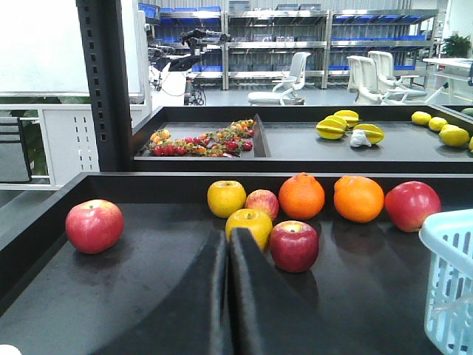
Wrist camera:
How wide is the red apple seen at (x=293, y=239) where the fingers would close on it in mm? 75 mm
Which one is farther, camera-wise: the basket seen at (x=455, y=277) or the red apple seen at (x=293, y=239)? the red apple
